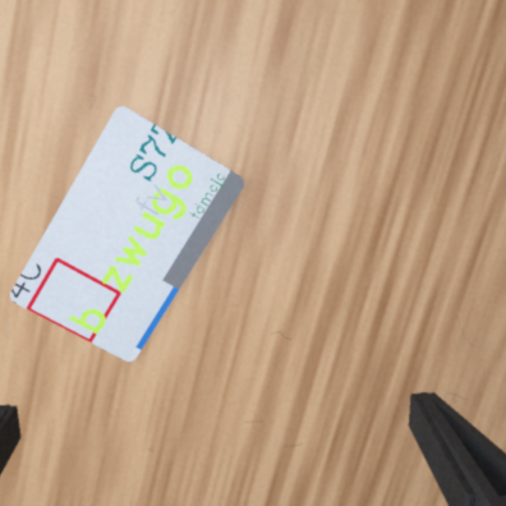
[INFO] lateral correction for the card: left
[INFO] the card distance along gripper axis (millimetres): 100
